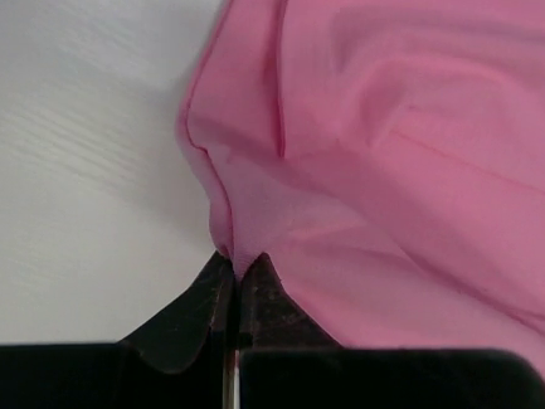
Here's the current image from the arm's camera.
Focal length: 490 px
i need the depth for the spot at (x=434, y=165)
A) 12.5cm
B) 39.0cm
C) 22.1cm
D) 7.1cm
C
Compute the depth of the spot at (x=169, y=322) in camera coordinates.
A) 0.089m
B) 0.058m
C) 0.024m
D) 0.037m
A
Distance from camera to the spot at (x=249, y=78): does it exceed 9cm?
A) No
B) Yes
B
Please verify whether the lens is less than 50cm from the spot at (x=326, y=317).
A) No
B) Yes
B
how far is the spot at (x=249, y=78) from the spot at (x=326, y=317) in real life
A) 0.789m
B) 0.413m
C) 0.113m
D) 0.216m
C
